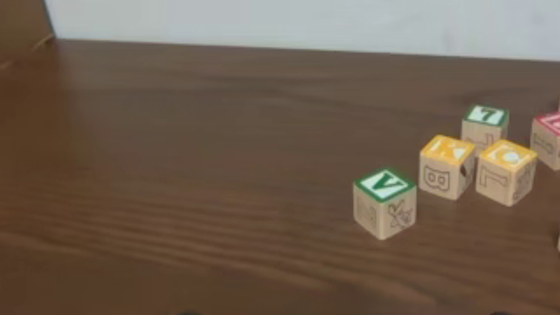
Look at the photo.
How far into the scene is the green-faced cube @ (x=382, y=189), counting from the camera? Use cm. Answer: 35.9
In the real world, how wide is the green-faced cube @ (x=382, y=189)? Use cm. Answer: 3.9
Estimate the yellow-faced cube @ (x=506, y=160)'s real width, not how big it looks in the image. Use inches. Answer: 1.5
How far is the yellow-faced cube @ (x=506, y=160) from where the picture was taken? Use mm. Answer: 382
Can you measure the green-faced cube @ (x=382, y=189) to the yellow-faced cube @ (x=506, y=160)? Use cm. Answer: 9.0
